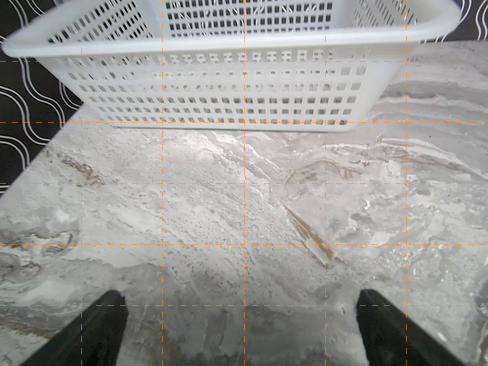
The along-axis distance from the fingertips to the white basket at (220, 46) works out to 12.2 centimetres.
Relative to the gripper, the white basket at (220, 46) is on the left.
